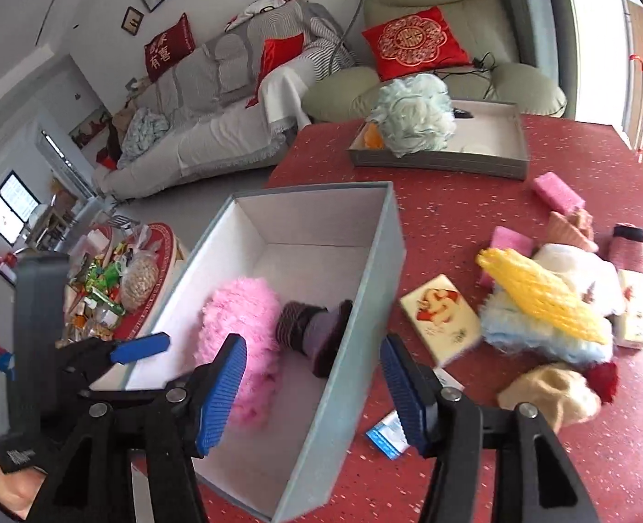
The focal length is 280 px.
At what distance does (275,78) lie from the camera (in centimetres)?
95.9

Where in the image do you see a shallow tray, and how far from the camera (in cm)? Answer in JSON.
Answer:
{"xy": [439, 164], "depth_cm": 36.8}

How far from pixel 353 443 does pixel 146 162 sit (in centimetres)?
223.5

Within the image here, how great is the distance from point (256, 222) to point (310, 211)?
0.268 ft

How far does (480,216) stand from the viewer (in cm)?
30.3

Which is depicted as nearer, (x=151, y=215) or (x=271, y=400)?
(x=271, y=400)

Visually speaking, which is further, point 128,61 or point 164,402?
point 128,61

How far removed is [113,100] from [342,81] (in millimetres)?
3231

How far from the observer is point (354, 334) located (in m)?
0.18

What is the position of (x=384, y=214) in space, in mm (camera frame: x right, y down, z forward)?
(51, -38, 222)

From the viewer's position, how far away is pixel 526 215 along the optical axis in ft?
0.91

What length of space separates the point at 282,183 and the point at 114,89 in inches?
137.18

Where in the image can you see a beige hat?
(549,395)

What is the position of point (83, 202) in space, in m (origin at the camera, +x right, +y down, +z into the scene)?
(-4.276, -1.108, 3.655)

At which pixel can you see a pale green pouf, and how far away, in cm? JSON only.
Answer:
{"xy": [413, 112], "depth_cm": 31.5}

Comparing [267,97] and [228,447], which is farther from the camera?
[267,97]

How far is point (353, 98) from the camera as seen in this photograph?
35.20 inches

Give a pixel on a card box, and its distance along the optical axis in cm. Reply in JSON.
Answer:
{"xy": [441, 317], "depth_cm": 22.7}

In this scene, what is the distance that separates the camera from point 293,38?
1.13 meters

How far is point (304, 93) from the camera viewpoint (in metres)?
1.01

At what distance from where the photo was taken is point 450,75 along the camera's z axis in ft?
2.46
